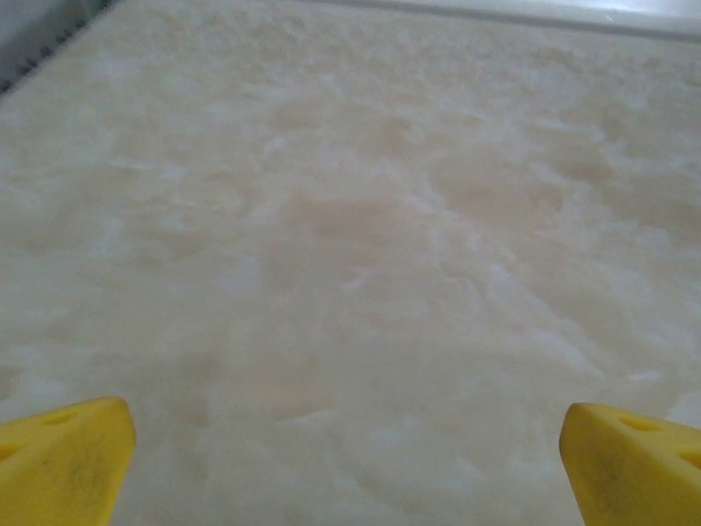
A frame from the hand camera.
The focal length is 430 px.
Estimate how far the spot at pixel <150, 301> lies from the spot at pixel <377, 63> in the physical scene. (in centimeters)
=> around 24.2 centimeters
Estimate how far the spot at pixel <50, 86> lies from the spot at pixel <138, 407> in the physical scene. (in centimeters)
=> around 24.0 centimeters
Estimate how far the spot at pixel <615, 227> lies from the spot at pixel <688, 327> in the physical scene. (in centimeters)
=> around 5.9 centimeters
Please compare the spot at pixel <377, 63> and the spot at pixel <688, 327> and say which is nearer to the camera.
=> the spot at pixel <688, 327>
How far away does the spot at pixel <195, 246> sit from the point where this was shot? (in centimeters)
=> around 19.6 centimeters
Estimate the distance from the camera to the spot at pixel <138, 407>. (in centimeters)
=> around 14.8 centimeters
